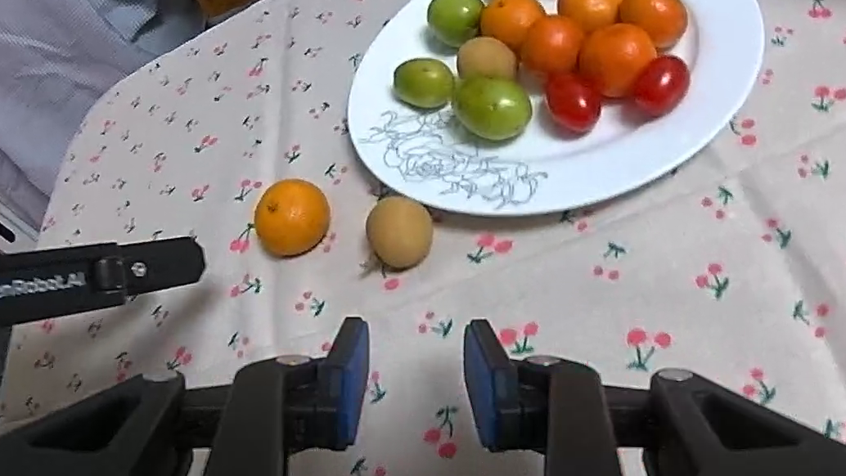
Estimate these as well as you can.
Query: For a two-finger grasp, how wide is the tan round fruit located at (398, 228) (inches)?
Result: 1.0 inches
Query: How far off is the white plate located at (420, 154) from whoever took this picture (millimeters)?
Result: 265 millimeters
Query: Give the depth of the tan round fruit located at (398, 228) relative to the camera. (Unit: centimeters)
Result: 23.3 centimeters
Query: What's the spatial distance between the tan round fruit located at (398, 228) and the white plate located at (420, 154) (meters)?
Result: 0.045 meters
